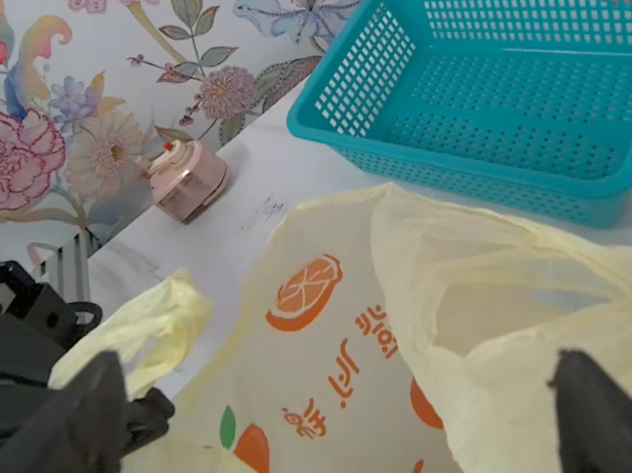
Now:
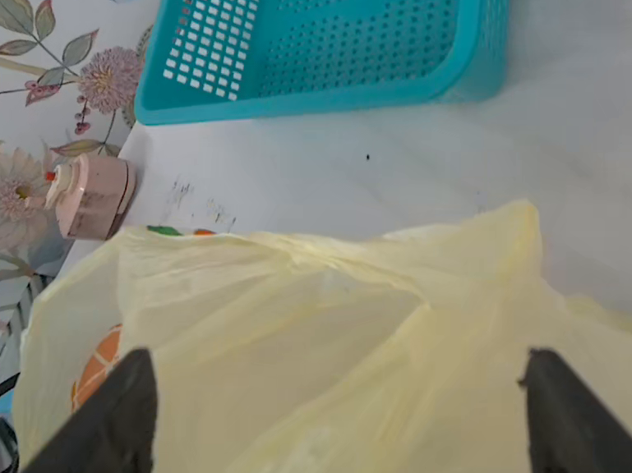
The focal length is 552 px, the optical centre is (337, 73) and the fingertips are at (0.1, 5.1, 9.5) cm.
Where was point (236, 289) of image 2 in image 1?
[491, 246]
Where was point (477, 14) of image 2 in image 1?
out of view
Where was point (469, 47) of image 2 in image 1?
out of view
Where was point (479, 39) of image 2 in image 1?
out of view
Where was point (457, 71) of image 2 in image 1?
[623, 186]
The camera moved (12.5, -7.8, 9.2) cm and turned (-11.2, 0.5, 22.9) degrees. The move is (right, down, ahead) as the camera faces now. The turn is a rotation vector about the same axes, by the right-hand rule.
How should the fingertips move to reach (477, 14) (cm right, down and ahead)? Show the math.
In image 1: out of view, so can't triangulate
Depth by eye ≈ 27.9 cm
Right of the camera ≈ 7.1 cm
Down from the camera ≈ -2.8 cm
From the fingertips = (right, down, depth) − fingertips = (7.1, -2.8, 27.9) − (0.1, 5.1, 9.5) = (7.0, -7.9, 18.4) cm
Would closing now pinch that exact spot? no
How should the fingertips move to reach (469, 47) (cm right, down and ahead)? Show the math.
In image 1: out of view, so can't triangulate
Depth by eye ≈ 27.5 cm
Right of the camera = (x − centre x) × depth ÷ focal length = (469 − 337) × 27.5 ÷ 552 = 6.6 cm
Down from the camera = (y − centre y) × depth ÷ focal length = (47 − 73) × 27.5 ÷ 552 = -1.3 cm
From the fingertips = (right, down, depth) − fingertips = (6.6, -1.3, 27.5) − (0.1, 5.1, 9.5) = (6.5, -6.4, 18.0) cm
Would closing now pinch that exact spot? no
